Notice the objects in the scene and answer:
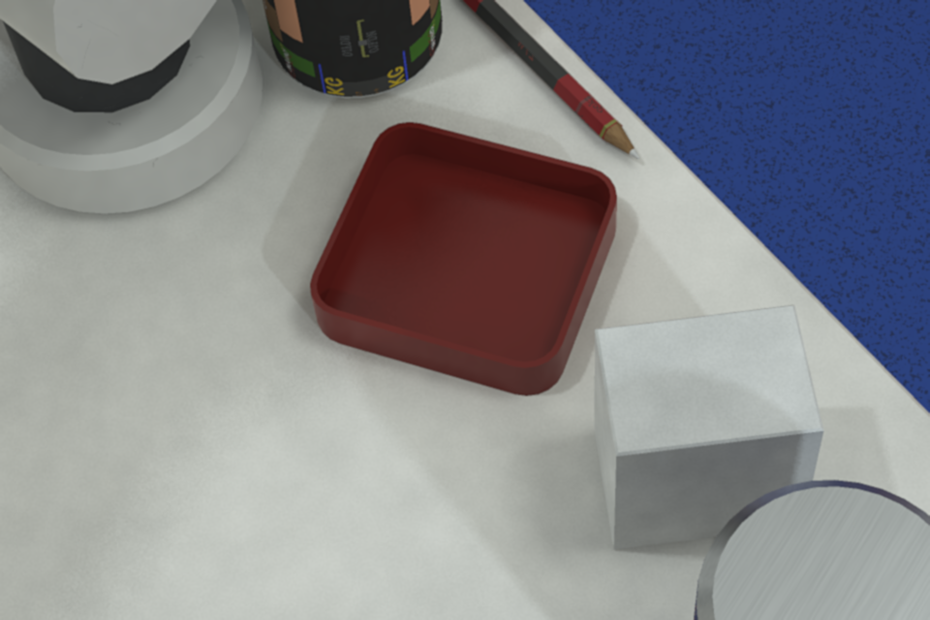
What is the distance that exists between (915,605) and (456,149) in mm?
272

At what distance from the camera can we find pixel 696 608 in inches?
20.09

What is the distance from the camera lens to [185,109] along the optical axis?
69.2cm

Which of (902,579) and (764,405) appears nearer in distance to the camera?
(902,579)

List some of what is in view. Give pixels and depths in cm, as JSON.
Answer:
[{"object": "box", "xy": [700, 420], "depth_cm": 57.8}]

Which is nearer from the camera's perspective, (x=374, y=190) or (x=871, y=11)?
(x=374, y=190)

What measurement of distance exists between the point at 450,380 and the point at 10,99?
0.19 meters

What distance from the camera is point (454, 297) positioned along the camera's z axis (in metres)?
0.68

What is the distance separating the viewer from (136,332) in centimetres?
68.6

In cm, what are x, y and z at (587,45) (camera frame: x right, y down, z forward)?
(9.8, -21.3, 155.6)

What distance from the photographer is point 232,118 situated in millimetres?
704

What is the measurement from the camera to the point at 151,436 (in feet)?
2.18

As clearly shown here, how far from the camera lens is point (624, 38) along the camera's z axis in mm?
1557

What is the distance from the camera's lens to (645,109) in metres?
1.52

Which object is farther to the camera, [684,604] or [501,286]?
[501,286]

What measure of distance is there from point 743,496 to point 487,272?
0.13 metres

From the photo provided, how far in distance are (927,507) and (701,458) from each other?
98 mm

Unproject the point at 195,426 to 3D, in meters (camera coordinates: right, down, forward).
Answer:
(-0.093, 0.040, 0.665)
